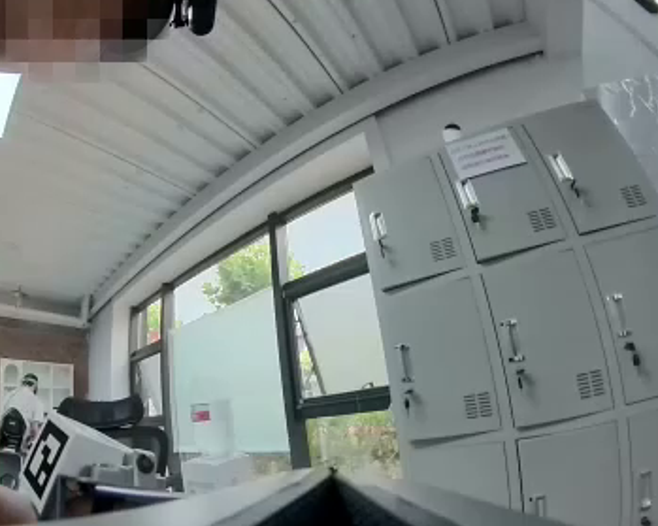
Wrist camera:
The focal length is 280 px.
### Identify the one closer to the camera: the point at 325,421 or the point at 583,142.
the point at 583,142

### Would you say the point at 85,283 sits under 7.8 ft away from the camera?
no

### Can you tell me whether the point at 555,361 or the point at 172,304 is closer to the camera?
the point at 555,361

